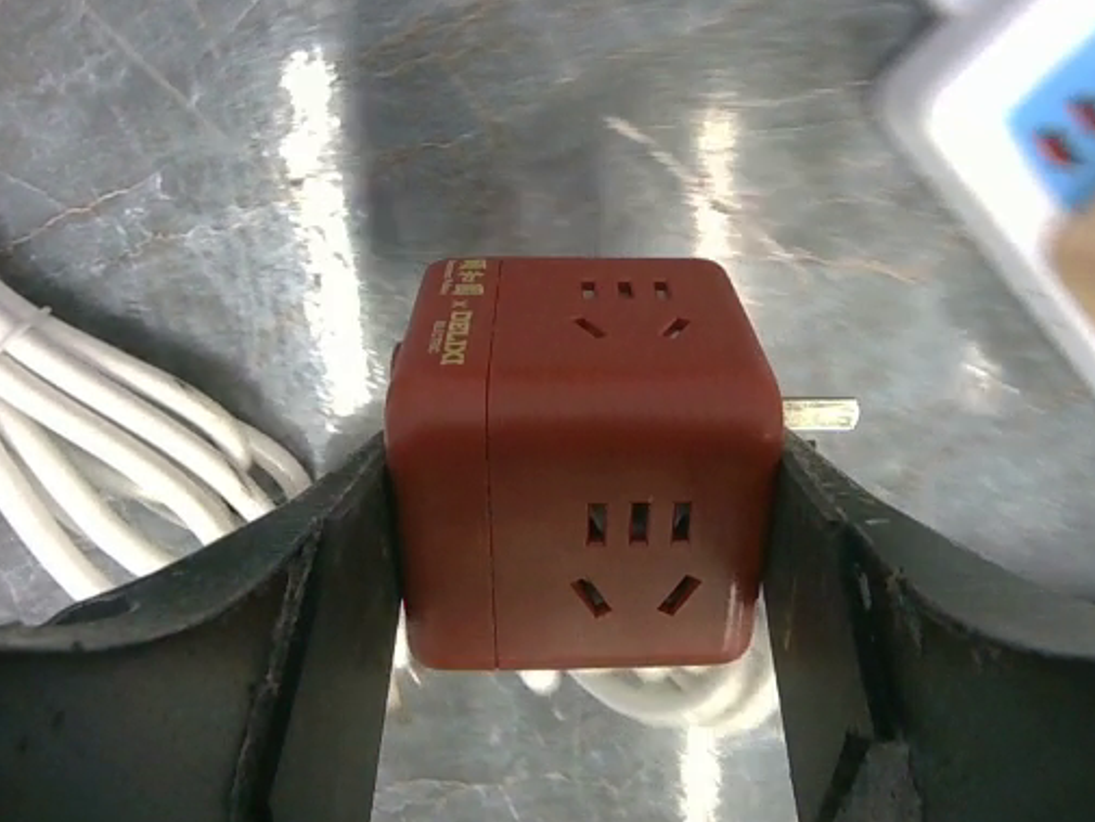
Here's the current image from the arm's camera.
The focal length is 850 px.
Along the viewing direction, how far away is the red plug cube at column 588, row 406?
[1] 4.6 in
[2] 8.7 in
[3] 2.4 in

1

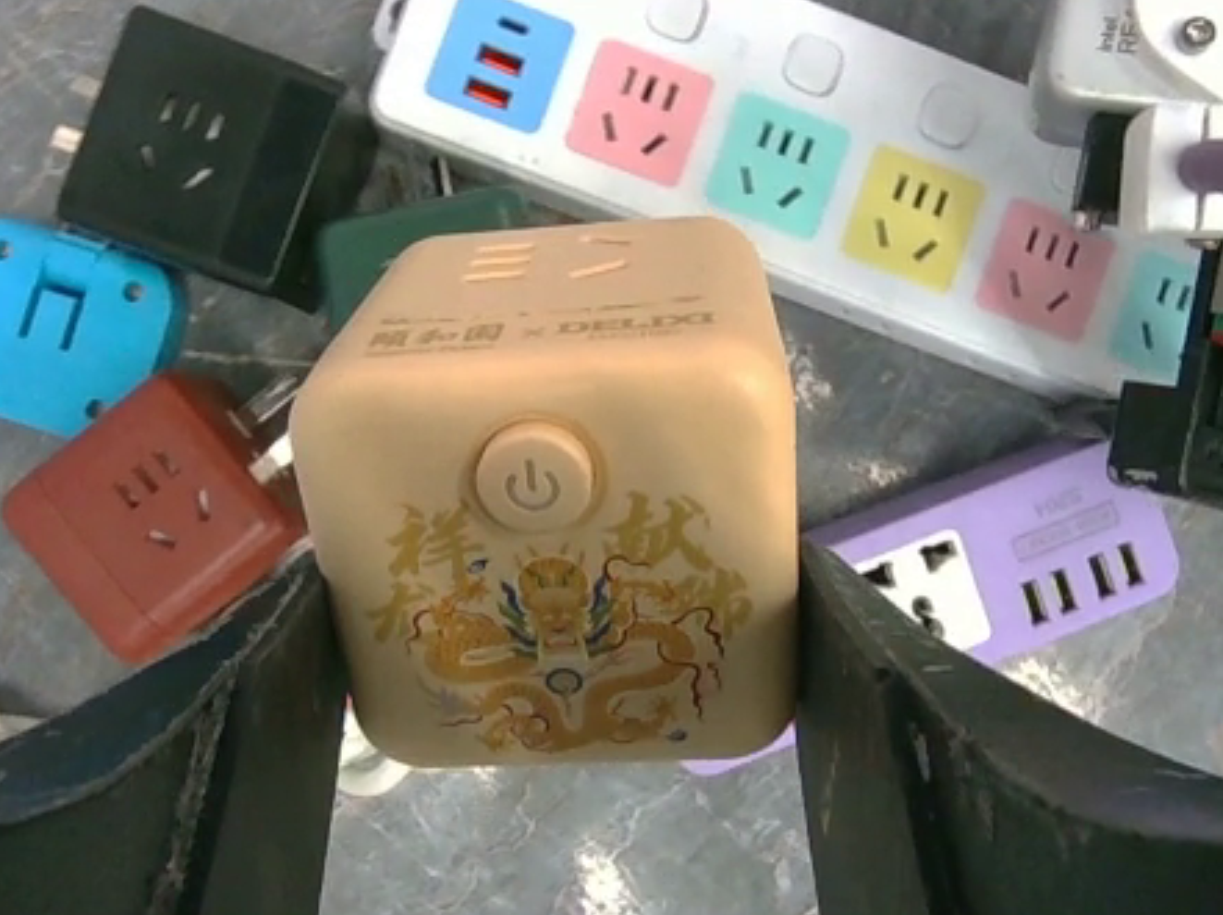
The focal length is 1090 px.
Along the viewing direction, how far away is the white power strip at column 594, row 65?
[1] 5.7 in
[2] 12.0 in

2

